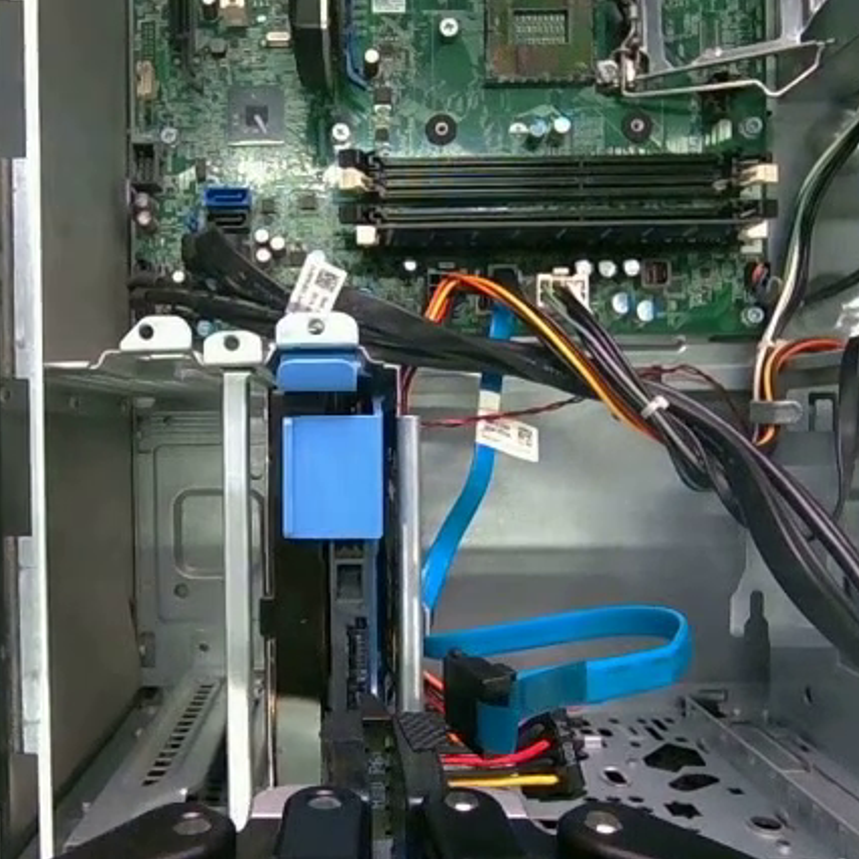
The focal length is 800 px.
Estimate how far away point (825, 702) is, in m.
0.280
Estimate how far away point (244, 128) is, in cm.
31.0
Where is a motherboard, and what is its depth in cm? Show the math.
Pixel: (410, 113)
Opposite edges: (134, 143), (767, 143)
Size in pixels = 767 - 134 = 633 px
Actual size: about 24.3 cm
Depth = focal length * actual size / size in pixels = 800 * 24.3 / 633 = 30.7 cm
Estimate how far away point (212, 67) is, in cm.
31.0
